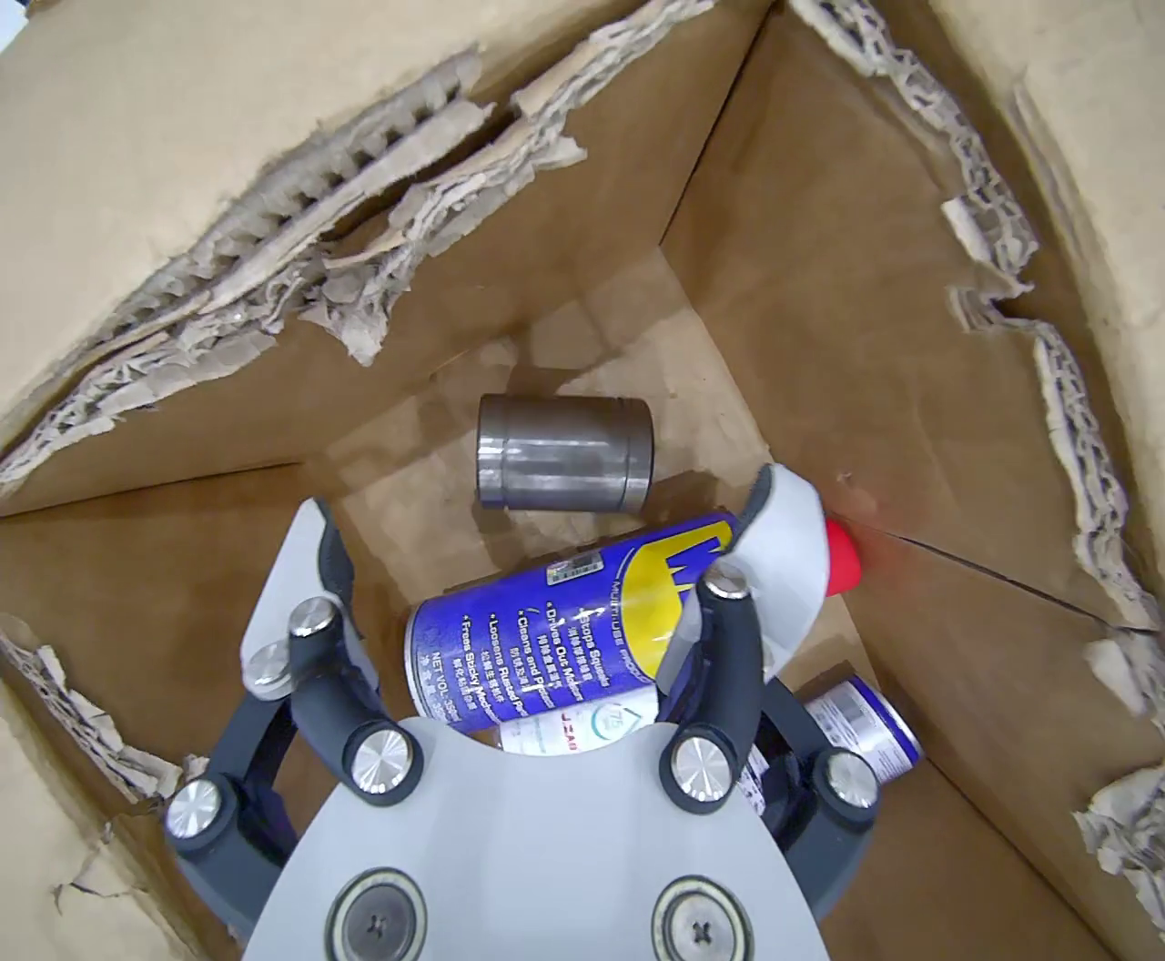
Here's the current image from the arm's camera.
[request] In the image, to move the white bottle to the short grey metal cylinder, is the direction down or up? Return JSON.
[reply] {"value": "up"}
[request] I'm curious, is the short grey metal cylinder narrower than 0.1 m? Return JSON.
[reply] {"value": true}
